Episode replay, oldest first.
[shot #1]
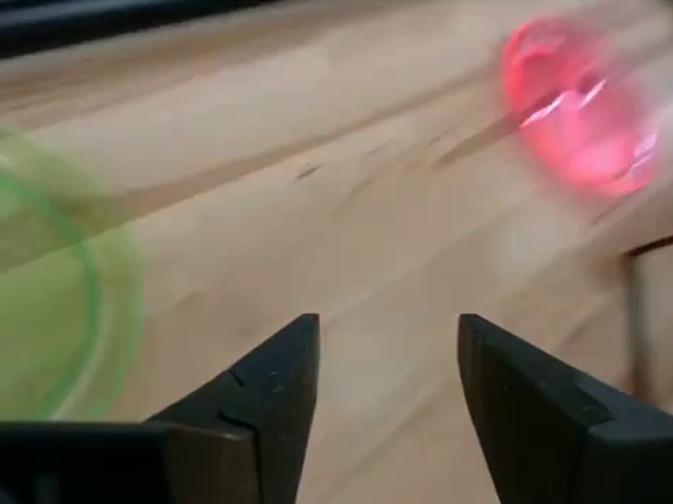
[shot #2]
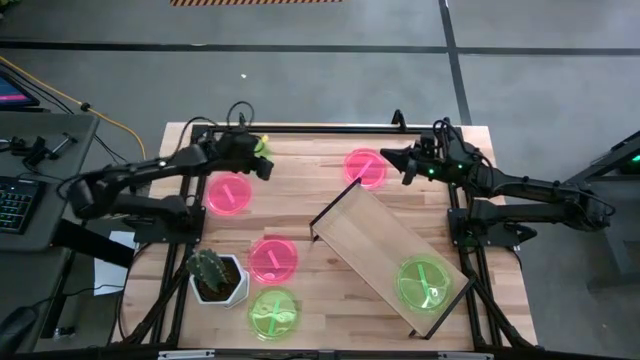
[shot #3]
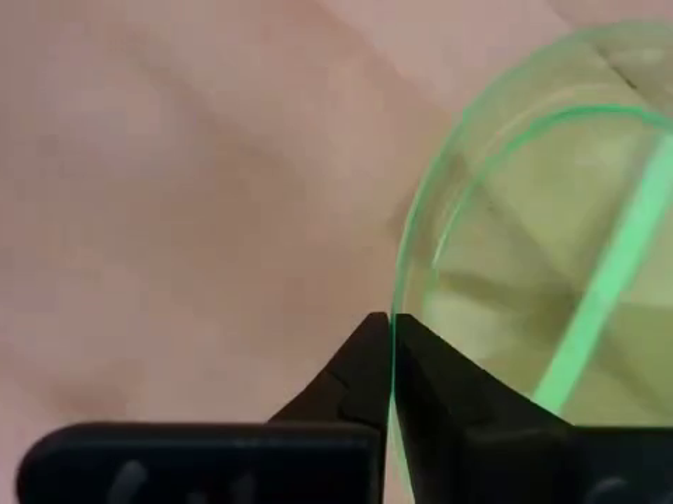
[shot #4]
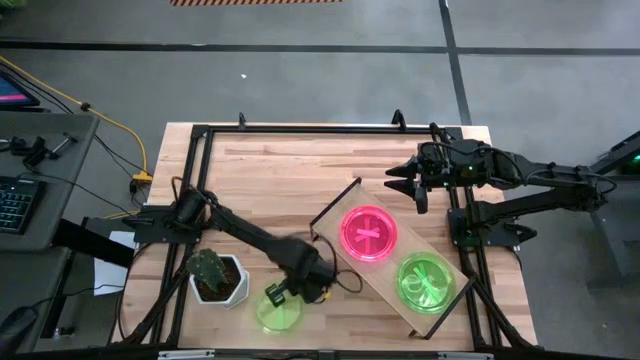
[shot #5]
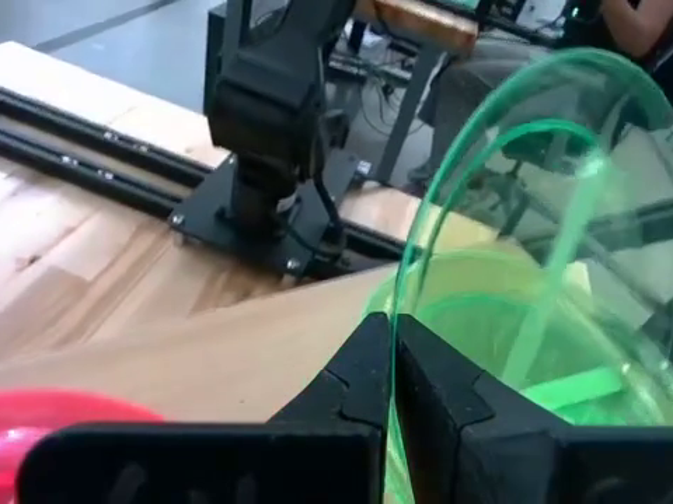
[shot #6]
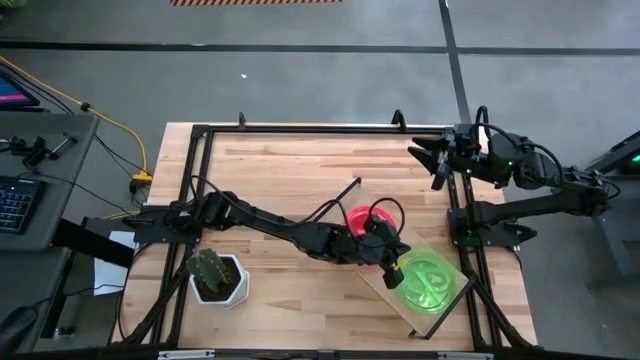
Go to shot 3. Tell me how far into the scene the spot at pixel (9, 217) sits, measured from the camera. Approx. 115 mm
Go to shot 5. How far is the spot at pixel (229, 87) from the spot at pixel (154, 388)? Approx. 236 mm
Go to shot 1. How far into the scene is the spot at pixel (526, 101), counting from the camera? Approx. 345 mm
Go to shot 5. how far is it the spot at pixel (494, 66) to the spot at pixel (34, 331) Approx. 1451 mm
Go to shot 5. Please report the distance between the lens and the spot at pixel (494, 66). Approx. 1413 mm
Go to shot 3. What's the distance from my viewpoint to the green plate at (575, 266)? Approx. 141 mm
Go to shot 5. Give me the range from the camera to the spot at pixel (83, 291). Approx. 352 mm
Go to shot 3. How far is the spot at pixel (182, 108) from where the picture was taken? Approx. 118 mm
